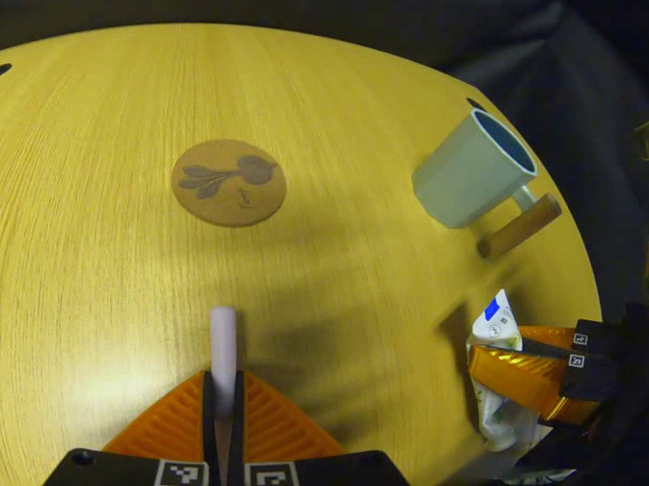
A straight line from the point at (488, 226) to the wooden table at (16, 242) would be 440 millimetres long.
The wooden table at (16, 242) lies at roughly 125 millimetres from the camera.
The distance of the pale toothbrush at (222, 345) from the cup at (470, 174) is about 239 millimetres.
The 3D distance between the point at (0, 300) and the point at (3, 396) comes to 72 millimetres.
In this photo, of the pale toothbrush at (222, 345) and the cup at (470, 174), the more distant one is the cup.
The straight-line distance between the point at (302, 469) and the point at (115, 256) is 163 millimetres.
